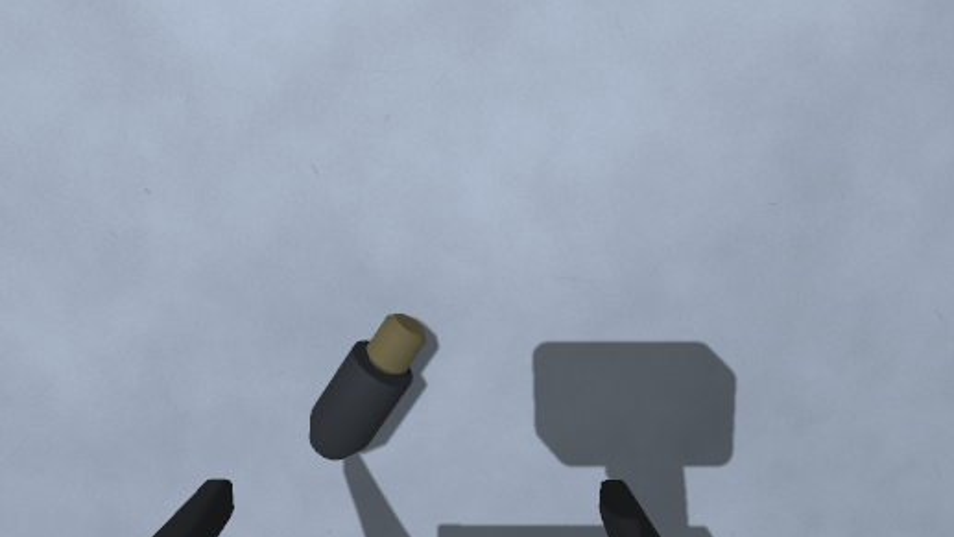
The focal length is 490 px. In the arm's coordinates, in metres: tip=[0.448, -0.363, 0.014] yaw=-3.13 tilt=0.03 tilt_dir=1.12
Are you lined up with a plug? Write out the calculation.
Plug: at (366, 388)
Going straight down, the gripper lands at: (435, 377)
Error right in the image ≈ -0.017 m
Error up in the image ≈ 0.007 m (measured in the arm's xy plane; from this camera angle, the point appears below the landing spot)
Image right, in the arm's axes = (cos(yaw), sin(yaw)) = (cos(-3.13), sin(-3.13)) = (-1.000, -0.012)
Image up, in the arm's axes = (-sin(yaw), cos(yaw)) = (0.012, -1.000)
Move = error right × image right + error up × image up = -0.017 × (-1.000, -0.012) + 0.007 × (0.012, -1.000) = (0.017, -0.007) m
New position = tip + move = (0.448, -0.363) + (0.017, -0.007) = (0.465, -0.370) m
Length of the move = √(0.017² + (-0.007)²) = 0.018 m
Lined up (within 0.02 m)? 0.018 < 0.02, so yes
